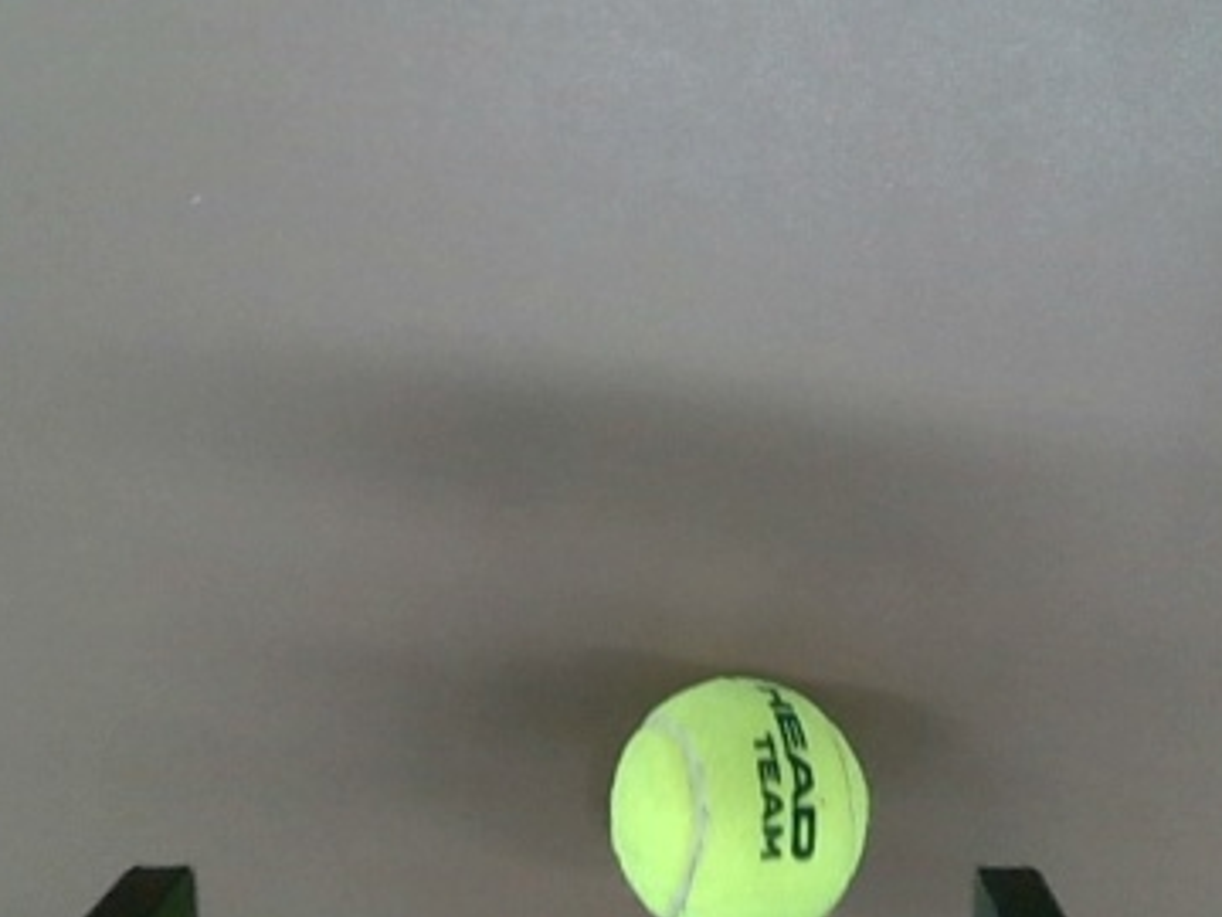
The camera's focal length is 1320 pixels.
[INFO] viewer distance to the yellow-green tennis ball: 314 mm.
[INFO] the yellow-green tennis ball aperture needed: 65 mm.
